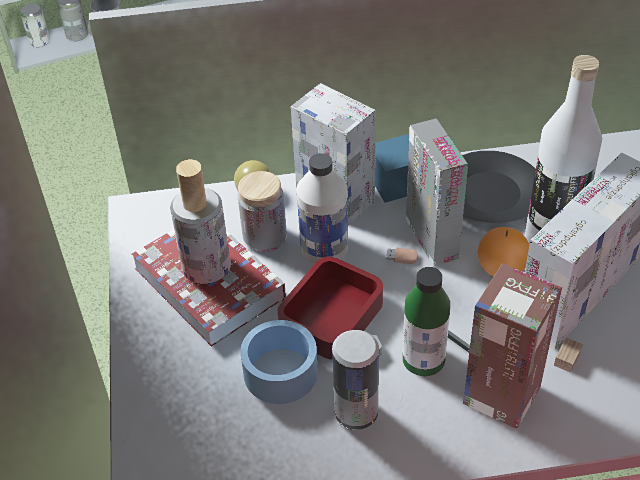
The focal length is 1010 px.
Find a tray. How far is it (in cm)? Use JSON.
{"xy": [333, 301], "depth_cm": 134.8}
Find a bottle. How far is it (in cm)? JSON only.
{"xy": [322, 211], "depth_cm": 132.2}
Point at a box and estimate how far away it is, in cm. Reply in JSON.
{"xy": [590, 243], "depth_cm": 118.5}
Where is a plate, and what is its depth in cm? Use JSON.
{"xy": [497, 186], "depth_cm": 148.8}
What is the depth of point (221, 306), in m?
1.312
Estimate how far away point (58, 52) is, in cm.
315.0
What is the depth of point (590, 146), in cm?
125.9
